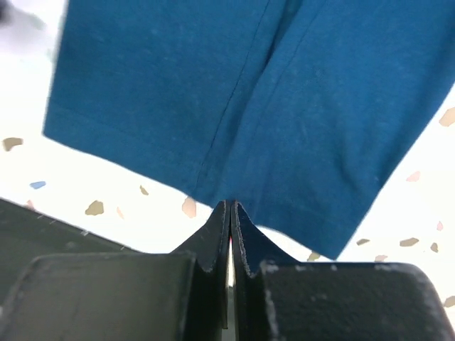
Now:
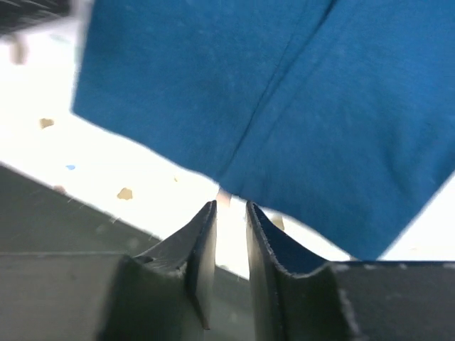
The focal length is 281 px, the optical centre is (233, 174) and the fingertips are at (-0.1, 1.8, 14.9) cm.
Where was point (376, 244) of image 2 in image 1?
[337, 239]
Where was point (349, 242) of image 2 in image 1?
[313, 239]
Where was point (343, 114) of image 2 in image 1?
[299, 126]
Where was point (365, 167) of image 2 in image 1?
[321, 170]
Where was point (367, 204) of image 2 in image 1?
[326, 202]
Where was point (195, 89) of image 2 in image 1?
[163, 108]
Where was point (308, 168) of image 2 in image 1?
[273, 175]
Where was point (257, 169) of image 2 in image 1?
[226, 178]
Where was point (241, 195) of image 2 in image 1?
[210, 203]
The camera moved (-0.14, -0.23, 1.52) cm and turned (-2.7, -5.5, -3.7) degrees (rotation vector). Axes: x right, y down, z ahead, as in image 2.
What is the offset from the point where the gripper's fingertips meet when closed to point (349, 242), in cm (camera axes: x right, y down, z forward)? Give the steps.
In image 1: (313, 239)
Lens distortion: small
With the camera's turn undone = (313, 239) rotated by (2.7, 5.5, 3.7) degrees = (338, 233)
Shift in x = 338 - 349 = -11 px
Pixels from centre = 338 - 233 = 105 px
Depth = (focal length × move right - pixels from centre × move ahead) / shift = (281 × (-0.14) - 105 × 1.52) / (-11) = (-39.34 - 159.6) / (-11) = -198.94 / (-11) = 18.1 cm
Right of the camera = (x - centre x) × depth / focal length = (349 - 233) × 18.1 / 281 = 7.5 cm
Down from the camera = (y - centre y) × depth / focal length = (242 - 174) × 18.1 / 281 = 4.4 cm
From the fingertips = (right, down, depth) - fingertips = (7.5, 4.4, 18.1) - (-0.1, 1.8, 14.9) = (7.6, 2.6, 3.2) cm
Would closing now pinch that exact spot? no
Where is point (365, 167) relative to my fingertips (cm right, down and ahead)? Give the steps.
In image 1: (321, 170)
Lens distortion: small
With the camera's turn undone = (321, 170) rotated by (2.7, 5.5, 3.7) degrees = (352, 163)
Shift in x = 352 - 365 = -13 px
Pixels from centre = 352 - 233 = 119 px
Depth = (focal length × move right - pixels from centre × move ahead) / shift = (281 × (-0.14) - 119 × 1.52) / (-13) = (-39.34 - 180.88) / (-13) = -220.22 / (-13) = 16.9 cm
Right of the camera = (x - centre x) × depth / focal length = (365 - 233) × 16.9 / 281 = 7.9 cm
Down from the camera = (y - centre y) × depth / focal length = (167 - 174) × 16.9 / 281 = -0.4 cm
From the fingertips = (right, down, depth) - fingertips = (7.9, -0.4, 16.9) - (-0.1, 1.8, 14.9) = (8.0, -2.2, 2.0) cm
Would closing now pinch that exact spot? no
